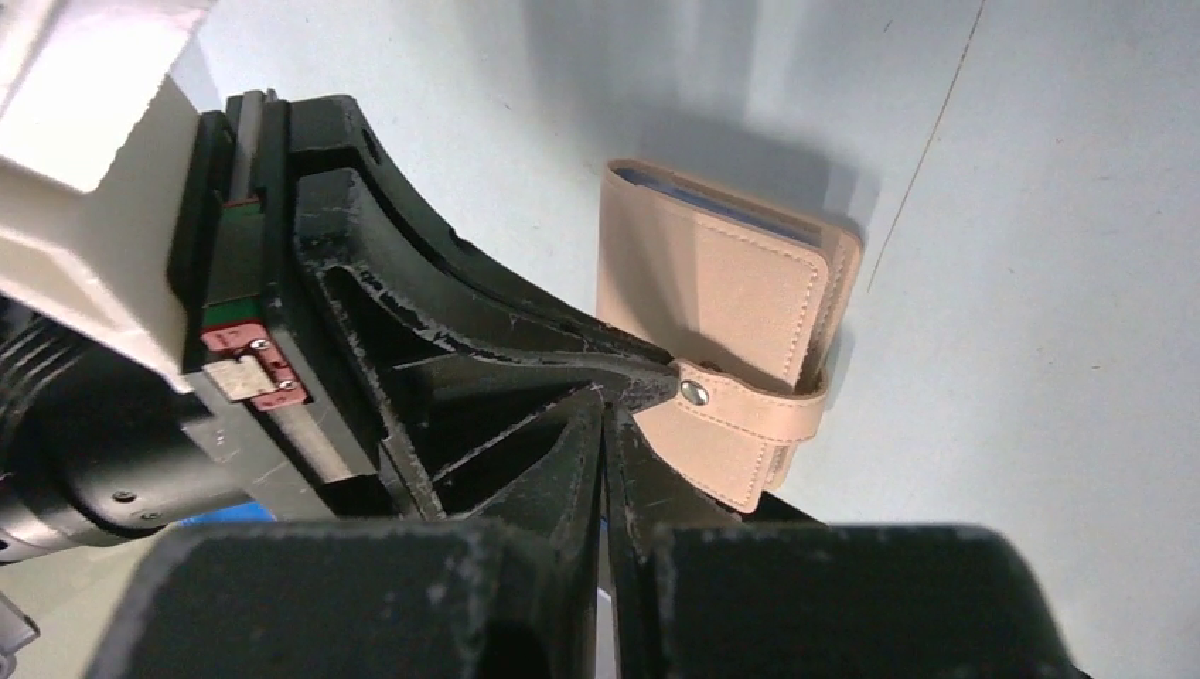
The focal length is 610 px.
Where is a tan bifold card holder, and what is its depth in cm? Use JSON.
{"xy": [726, 272], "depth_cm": 17.0}
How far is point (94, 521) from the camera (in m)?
0.12
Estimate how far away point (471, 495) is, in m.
0.17
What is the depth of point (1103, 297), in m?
0.13
